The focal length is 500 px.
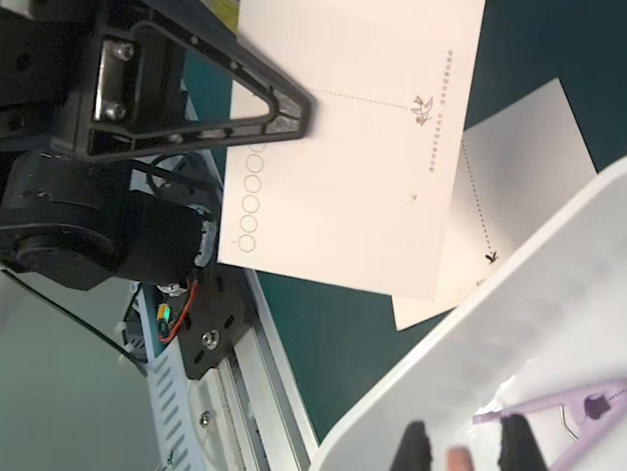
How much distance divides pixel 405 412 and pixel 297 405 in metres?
0.123

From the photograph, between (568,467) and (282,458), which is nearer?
(568,467)

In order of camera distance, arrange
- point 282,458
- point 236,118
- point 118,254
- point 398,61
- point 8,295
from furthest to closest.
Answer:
1. point 8,295
2. point 118,254
3. point 282,458
4. point 236,118
5. point 398,61

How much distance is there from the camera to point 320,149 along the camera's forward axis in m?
0.203

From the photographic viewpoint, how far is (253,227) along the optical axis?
22.2 centimetres

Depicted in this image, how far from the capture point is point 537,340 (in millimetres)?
231

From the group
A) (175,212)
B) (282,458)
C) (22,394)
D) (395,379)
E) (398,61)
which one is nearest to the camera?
(398,61)

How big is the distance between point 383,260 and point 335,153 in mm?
46

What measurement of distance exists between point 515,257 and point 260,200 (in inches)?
4.28

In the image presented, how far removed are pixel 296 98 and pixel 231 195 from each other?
0.050 metres

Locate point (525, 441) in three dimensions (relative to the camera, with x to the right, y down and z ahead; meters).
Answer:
(0.036, 0.033, 0.082)

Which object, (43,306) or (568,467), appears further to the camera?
(43,306)

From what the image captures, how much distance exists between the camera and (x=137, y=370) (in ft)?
1.604

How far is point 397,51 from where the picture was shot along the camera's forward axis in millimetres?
183

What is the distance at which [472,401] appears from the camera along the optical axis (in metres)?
0.250

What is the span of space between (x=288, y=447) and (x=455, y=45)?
265 mm

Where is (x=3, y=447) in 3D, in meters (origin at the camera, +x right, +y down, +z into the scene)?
(-0.284, 0.186, 0.608)

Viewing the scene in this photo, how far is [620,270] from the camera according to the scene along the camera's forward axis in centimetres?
20.9

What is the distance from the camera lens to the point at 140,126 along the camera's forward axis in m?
0.214

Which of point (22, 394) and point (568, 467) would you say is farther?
point (22, 394)

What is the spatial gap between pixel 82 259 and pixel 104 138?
6.94 inches

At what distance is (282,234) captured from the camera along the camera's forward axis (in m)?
0.218

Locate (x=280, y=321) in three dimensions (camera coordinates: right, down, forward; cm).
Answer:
(-1.9, 5.6, 38.5)
